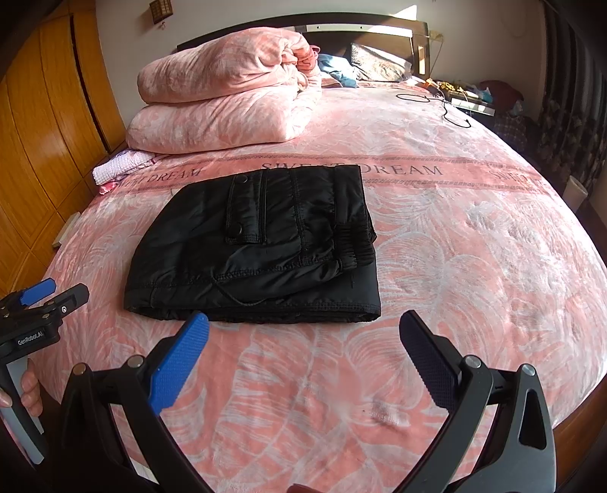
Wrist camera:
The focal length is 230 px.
how far is point (x=393, y=216) from point (x=432, y=175) in real life
Options: 18.6 centimeters | 10.6 centimeters
=> 18.6 centimeters
What is the true 3D distance from point (x=282, y=435) to point (x=171, y=307)?
Options: 67.0 centimeters | 43.4 centimeters | 18.2 centimeters | 28.1 centimeters
=> 18.2 centimeters
Roughly how far is point (x=409, y=366) from point (x=326, y=179) in the actual scene?
Options: 47.3 centimeters | 12.4 centimeters | 92.2 centimeters | 24.2 centimeters
=> 24.2 centimeters
Find the depth of point (x=282, y=435).
Options: 29.1 centimeters | 17.8 centimeters
=> 17.8 centimeters
Is point (x=419, y=103) or point (x=171, y=307) the nearer one?
Options: point (x=171, y=307) | point (x=419, y=103)
=> point (x=171, y=307)
